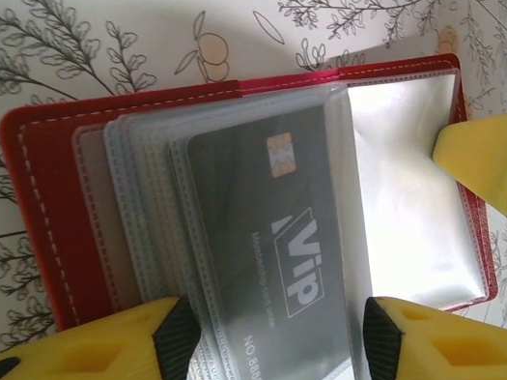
In gripper-forward terms, how far away is the dark grey credit card located at (268, 224) from the tips?

roughly 0.4 inches

How should the jaws travel relative to themselves to get to the red card holder located at (51, 206)?

1.9 inches to the left, 1.2 inches up, 0.0 inches back

how far to strafe and how far to raise or lower to aim at the dark grey credit card located at (268, 224)

0.1 inches to the left, 0.8 inches up

